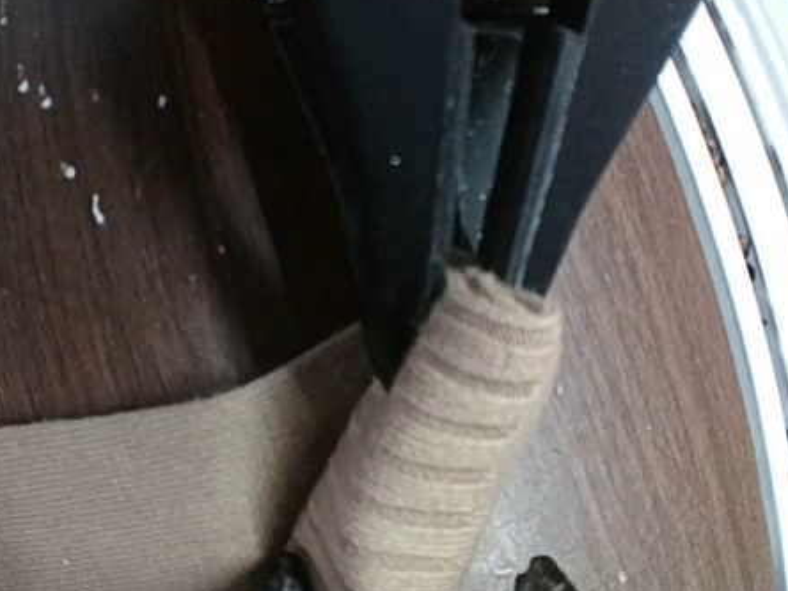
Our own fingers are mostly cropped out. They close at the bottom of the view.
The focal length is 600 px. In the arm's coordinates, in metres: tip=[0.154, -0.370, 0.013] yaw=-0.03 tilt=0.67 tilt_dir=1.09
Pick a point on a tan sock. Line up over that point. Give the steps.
Tan sock: at (396, 515)
Going straight down, the gripper lands at: (409, 586)
Offset right in the image ≈ -0.009 m
Offset up in the image ≈ 0.018 m
Image right, in the arm's axes = (cos(yaw), sin(yaw)) = (cos(-0.03), sin(-0.03)) = (1.000, -0.030)
Image up, in the arm's axes = (-sin(yaw), cos(yaw)) = (0.030, 1.000)
Move = offset right · image right + offset up · image up = -0.009 · (1.000, -0.030) + 0.018 · (0.030, 1.000) = (-0.008, 0.018) m
New position = tip + move = (0.154, -0.370) + (-0.008, 0.018) = (0.146, -0.352) m
Distance to move = √((-0.008)² + 0.018²) = 0.01970 m
Lined up already (within 0.02 m)? 0.01970 < 0.02, so yes
